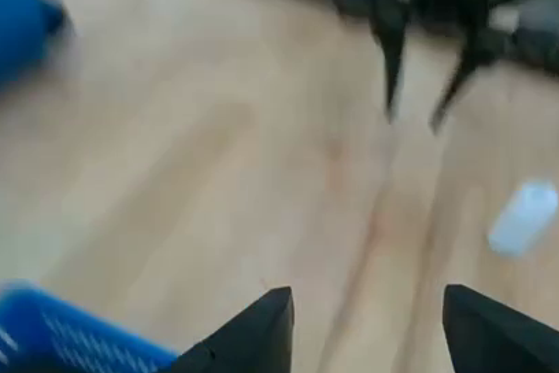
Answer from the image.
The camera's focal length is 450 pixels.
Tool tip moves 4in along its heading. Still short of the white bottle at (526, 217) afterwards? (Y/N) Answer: Y
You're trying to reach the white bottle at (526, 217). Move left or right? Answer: right
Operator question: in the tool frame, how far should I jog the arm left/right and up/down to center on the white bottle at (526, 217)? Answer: right: 5.5in, then down: 2.2in
